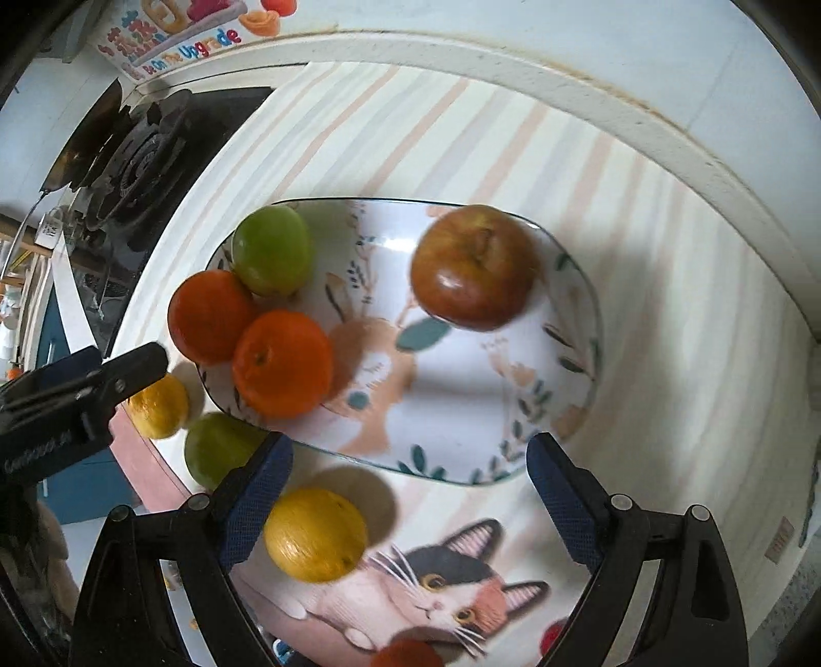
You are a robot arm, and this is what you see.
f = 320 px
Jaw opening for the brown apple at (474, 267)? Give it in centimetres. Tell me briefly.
Edge to edge, the brown apple at (474, 267) spans 5.7 cm.
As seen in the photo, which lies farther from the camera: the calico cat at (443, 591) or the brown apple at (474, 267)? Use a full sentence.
As for the calico cat at (443, 591) and the brown apple at (474, 267), the farther away is the calico cat.
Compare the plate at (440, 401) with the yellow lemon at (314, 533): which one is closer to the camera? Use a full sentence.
Comparing the plate at (440, 401) and the yellow lemon at (314, 533), the smaller distance from the camera belongs to the yellow lemon.
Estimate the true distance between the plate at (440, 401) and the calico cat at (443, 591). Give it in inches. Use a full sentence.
The 3D distance between the plate at (440, 401) and the calico cat at (443, 591) comes to 5.5 in.
